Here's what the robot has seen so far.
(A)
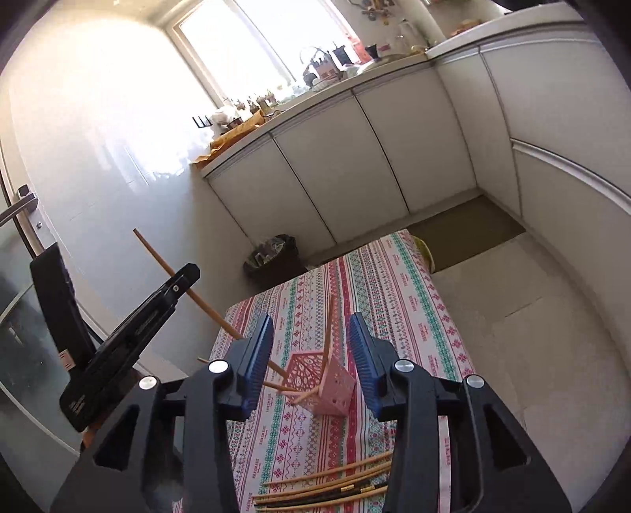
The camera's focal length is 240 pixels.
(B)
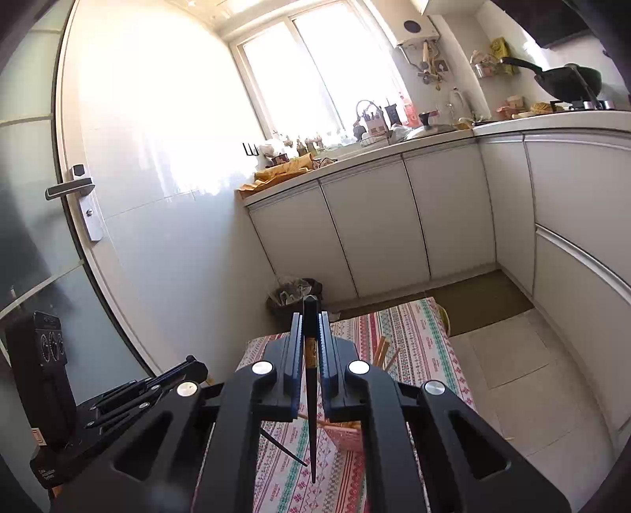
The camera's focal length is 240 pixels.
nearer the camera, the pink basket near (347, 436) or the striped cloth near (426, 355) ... the pink basket
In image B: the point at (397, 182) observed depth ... 1014 mm
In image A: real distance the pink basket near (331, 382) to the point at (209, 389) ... 282 mm
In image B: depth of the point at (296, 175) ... 1099 mm
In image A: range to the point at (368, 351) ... 90 mm
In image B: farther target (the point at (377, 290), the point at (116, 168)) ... the point at (377, 290)
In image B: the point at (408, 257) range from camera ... 1142 mm
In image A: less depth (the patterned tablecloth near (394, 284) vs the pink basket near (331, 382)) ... the pink basket
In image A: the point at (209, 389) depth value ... 65 mm
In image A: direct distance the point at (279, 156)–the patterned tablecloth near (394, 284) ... 795 mm
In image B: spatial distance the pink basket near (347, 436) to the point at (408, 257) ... 977 mm
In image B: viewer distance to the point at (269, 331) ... 1134 mm
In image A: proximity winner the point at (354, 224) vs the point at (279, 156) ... the point at (279, 156)
